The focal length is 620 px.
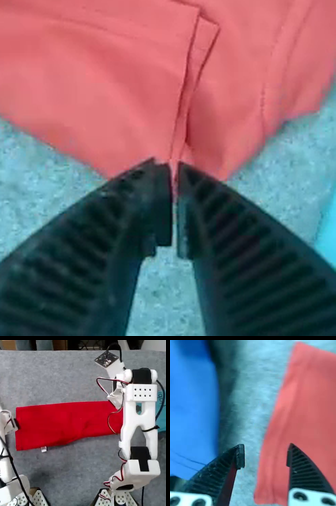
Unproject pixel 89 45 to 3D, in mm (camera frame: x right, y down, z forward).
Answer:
(-30, -46, 231)

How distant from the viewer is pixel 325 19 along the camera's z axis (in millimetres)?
232

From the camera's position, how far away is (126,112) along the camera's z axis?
23.6 cm

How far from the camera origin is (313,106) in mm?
244

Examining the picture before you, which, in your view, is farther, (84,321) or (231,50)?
(231,50)

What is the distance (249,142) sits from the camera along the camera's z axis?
241 millimetres

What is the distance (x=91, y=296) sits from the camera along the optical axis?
3.82 inches

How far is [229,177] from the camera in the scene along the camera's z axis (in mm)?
265

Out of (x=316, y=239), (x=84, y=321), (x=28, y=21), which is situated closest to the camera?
(x=84, y=321)

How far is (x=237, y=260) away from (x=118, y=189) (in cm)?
3.1

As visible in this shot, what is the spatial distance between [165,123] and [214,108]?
0.020m

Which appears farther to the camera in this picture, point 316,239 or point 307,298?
point 316,239

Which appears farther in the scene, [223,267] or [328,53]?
[328,53]

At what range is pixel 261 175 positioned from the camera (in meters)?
0.265

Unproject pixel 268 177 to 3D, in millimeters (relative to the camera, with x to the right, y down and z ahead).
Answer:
(43, 4, 266)

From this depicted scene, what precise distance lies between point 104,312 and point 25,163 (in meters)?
0.169

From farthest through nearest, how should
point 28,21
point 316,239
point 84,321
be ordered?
point 316,239 → point 28,21 → point 84,321

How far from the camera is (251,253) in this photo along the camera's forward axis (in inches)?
4.16

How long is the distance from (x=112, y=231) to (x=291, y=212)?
6.80 inches

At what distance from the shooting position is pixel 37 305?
0.094 meters

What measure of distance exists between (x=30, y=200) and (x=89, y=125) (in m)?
0.047

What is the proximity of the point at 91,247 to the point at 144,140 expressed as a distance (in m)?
0.134

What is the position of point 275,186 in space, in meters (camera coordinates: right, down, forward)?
(0.047, 0.008, 0.268)
